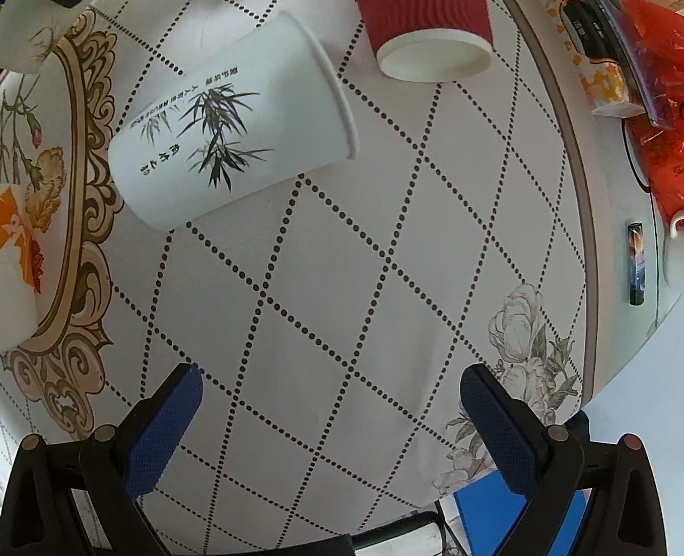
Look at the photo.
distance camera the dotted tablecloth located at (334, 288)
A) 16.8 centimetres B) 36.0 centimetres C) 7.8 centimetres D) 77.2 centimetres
A)
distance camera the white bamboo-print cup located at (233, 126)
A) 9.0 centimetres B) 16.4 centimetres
A)
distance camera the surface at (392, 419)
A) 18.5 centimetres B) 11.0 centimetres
A)
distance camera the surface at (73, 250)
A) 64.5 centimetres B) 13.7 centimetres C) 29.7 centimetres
B)
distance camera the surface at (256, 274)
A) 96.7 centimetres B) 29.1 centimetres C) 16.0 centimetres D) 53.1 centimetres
C)
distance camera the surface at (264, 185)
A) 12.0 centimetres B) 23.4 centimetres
A)
